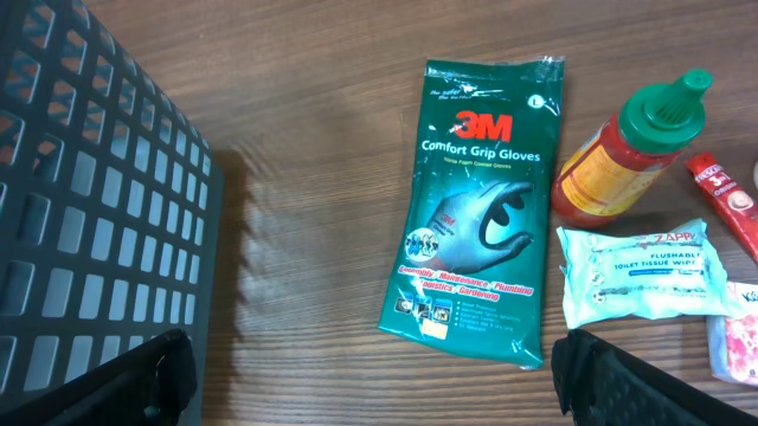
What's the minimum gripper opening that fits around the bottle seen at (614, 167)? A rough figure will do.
Probably around 0.05 m.

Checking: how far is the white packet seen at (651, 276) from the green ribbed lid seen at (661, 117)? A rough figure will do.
Somewhere around 0.14 m.

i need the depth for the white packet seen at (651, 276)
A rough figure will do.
0.30 m from the camera.

